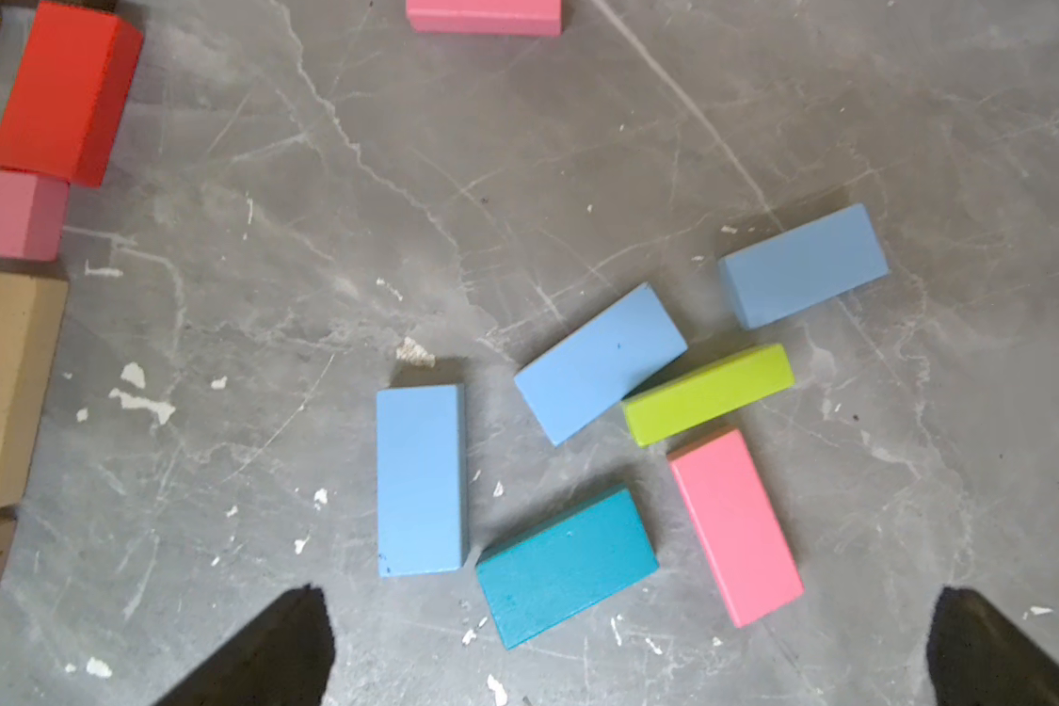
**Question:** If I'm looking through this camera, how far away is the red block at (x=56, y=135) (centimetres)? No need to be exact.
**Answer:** 23

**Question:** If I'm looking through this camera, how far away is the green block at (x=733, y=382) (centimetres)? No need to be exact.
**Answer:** 23

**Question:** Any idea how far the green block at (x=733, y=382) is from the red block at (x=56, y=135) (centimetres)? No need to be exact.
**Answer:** 26

